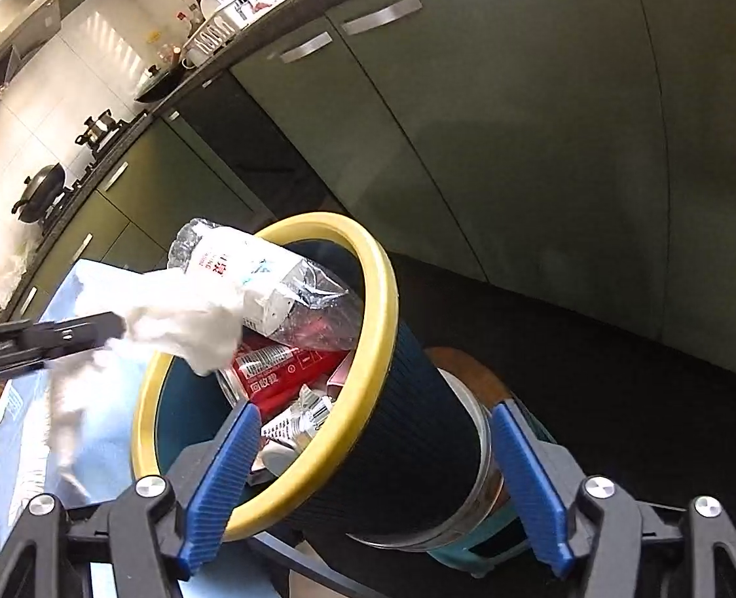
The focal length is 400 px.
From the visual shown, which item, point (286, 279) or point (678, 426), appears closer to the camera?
point (286, 279)

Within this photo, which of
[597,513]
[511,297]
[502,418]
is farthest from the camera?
[511,297]

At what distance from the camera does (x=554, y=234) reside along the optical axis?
0.581m

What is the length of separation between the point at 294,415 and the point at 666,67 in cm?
41.8

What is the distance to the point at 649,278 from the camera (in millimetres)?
492

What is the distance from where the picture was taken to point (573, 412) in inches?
26.29

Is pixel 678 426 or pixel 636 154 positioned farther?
pixel 678 426

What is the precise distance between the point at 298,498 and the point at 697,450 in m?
0.708

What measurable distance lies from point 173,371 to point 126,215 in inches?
57.45

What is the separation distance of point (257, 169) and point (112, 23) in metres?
1.475

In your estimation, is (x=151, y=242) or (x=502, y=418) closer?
(x=502, y=418)

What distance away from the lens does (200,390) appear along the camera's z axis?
12.77 inches

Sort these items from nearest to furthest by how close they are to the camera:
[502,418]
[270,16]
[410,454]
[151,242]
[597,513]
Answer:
1. [597,513]
2. [502,418]
3. [410,454]
4. [270,16]
5. [151,242]

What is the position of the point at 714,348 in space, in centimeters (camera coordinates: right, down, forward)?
(58.1, 7.9, 48.5)

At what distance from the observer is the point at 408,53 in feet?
1.461

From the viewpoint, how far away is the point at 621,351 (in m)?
0.672

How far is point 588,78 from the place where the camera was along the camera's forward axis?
1.033 feet

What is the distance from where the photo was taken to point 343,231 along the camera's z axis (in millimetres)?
248

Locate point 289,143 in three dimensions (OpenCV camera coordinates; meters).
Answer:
(-0.190, -0.375, 0.908)

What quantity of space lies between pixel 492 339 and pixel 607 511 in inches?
32.52

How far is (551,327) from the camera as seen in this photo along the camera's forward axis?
789 mm

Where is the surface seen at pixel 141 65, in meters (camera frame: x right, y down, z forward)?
(-1.210, -1.251, 1.635)

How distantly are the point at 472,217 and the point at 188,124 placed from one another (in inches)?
46.36
